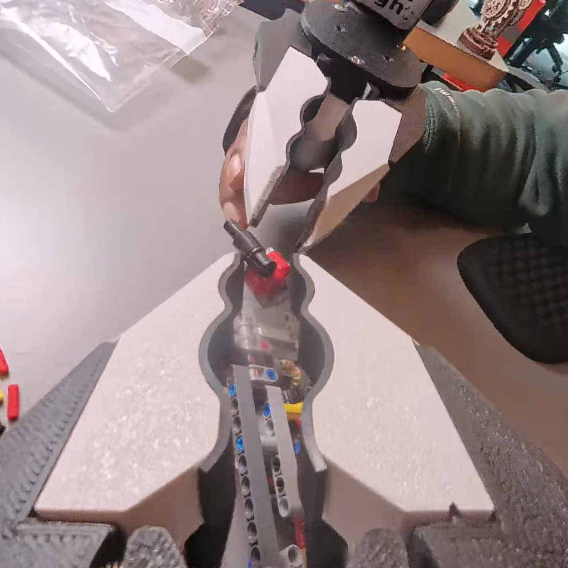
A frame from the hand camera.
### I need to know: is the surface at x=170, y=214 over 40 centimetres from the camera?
No

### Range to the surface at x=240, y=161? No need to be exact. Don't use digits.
Twenty-two centimetres

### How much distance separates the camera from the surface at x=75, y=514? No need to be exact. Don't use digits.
Six centimetres

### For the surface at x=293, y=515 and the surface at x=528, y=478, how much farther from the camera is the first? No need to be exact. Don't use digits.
Ten centimetres

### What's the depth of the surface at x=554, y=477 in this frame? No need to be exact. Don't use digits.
Seven centimetres

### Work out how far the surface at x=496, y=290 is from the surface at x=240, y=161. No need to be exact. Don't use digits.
Twenty-seven centimetres

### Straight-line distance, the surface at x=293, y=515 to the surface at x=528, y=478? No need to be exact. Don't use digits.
Twelve centimetres

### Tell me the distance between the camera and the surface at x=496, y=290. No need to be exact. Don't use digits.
Thirty-eight centimetres

